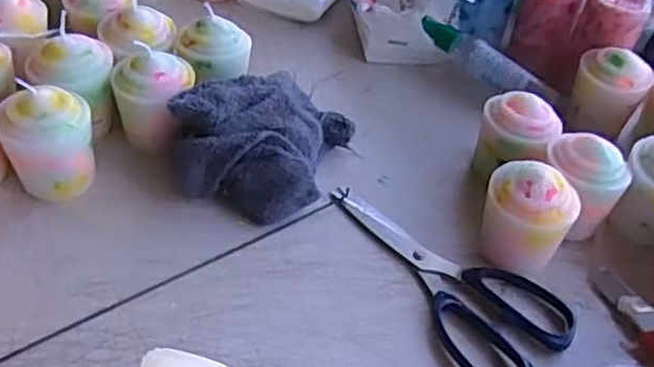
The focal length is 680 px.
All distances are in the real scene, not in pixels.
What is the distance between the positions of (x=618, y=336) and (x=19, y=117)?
40.4 cm

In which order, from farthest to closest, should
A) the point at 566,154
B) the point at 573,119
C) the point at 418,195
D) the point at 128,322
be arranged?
the point at 573,119, the point at 418,195, the point at 566,154, the point at 128,322

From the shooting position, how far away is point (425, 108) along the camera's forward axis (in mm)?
587

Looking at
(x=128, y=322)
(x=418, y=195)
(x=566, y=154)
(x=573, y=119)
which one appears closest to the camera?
(x=128, y=322)

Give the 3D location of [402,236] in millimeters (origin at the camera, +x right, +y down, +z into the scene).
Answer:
(53, 37, 477)

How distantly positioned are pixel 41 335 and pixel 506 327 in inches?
10.96

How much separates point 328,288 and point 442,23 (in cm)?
29.4

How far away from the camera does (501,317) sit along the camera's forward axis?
0.431m

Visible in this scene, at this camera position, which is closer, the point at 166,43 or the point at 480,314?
the point at 480,314

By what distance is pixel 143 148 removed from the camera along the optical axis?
49.8 cm

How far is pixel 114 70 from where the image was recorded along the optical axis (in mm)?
479

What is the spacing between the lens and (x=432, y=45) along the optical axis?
60.3 centimetres

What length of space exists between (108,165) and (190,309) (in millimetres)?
141

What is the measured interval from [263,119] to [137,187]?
0.104 metres

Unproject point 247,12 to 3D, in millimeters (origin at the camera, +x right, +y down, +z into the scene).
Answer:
(-77, -167, 654)

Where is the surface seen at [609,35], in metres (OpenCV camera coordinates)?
(0.236, -0.124, 0.562)

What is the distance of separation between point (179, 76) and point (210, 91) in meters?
0.036

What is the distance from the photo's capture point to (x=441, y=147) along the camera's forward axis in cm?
55.2

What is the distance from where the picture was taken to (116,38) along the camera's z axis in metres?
0.503

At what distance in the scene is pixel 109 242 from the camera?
44.9 cm

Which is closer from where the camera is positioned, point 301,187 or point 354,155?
point 301,187

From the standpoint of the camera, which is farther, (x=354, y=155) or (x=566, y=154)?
(x=354, y=155)

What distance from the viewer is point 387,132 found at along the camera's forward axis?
1.828 feet
